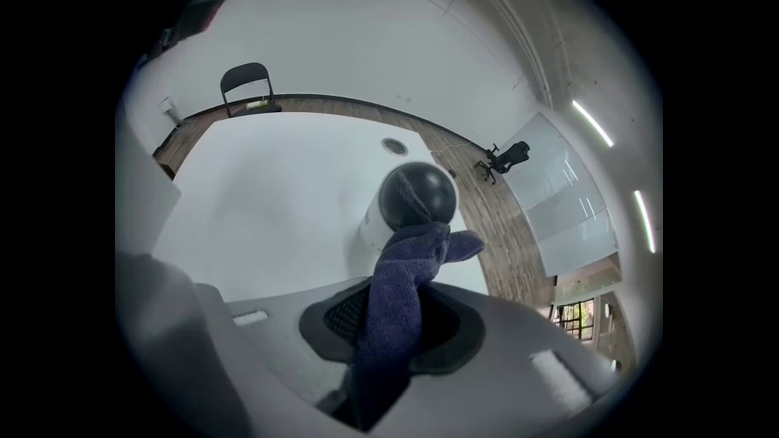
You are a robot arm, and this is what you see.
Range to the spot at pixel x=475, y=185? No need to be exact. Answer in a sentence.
That's 1.9 metres.
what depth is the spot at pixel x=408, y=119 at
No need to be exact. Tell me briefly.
2.2 metres from the camera.
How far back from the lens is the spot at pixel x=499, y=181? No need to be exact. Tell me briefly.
2.7 metres or so.
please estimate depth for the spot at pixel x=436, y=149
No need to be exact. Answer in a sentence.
I'd say 2.0 metres.
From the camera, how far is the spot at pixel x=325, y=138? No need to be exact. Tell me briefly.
Estimated at 0.2 metres.
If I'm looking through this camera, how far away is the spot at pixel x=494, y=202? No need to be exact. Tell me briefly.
Approximately 2.0 metres.
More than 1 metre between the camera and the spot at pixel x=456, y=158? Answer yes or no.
yes
